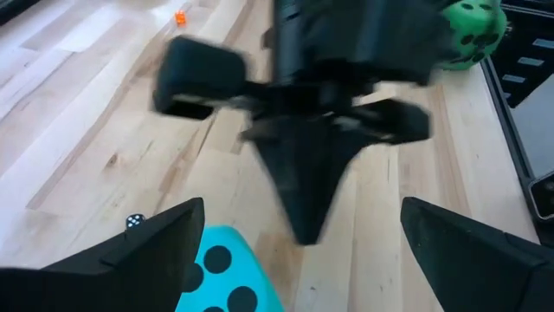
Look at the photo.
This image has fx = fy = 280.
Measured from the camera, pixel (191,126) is 32.9 centimetres away.
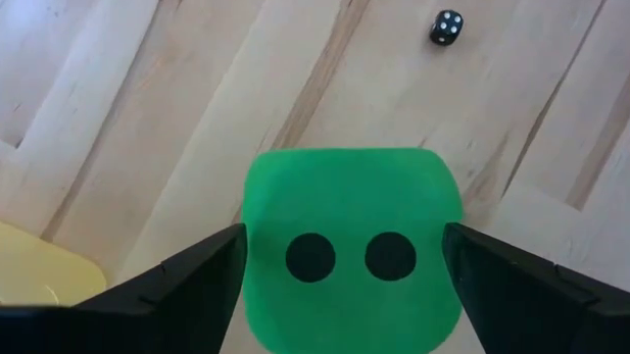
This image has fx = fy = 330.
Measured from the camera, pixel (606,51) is 18.8 centimetres away.
